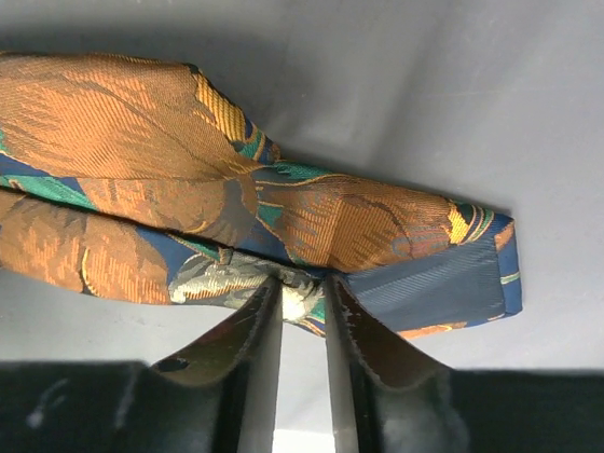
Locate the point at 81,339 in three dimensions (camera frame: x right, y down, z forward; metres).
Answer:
(-0.097, 0.050, 0.188)

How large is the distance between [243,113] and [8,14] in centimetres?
5.0

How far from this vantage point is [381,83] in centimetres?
9.5

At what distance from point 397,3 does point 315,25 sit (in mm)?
17

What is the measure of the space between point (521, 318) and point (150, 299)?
14.3 cm

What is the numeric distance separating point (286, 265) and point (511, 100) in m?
0.08

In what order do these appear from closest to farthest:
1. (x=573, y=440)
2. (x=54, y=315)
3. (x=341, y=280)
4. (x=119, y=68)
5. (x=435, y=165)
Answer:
(x=573, y=440), (x=119, y=68), (x=435, y=165), (x=341, y=280), (x=54, y=315)

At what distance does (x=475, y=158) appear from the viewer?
10.9 centimetres

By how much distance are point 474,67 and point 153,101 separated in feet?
0.23

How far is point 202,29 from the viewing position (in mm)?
87

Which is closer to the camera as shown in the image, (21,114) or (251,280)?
(21,114)

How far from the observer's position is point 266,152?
0.345ft

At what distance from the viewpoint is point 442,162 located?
0.11 meters

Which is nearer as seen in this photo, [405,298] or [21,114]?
[21,114]

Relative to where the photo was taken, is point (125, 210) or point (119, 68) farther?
point (125, 210)

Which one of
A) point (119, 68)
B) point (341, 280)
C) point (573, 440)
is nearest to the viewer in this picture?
point (573, 440)

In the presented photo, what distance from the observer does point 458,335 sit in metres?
0.18

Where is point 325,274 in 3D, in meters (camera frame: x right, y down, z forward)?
(0.008, 0.015, 0.137)

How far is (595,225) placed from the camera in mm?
127

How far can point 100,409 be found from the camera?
3.3 centimetres

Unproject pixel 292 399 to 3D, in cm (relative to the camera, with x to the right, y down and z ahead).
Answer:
(-0.5, 9.7, 23.7)

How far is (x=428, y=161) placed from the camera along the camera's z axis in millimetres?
111

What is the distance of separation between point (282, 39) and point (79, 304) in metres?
0.13
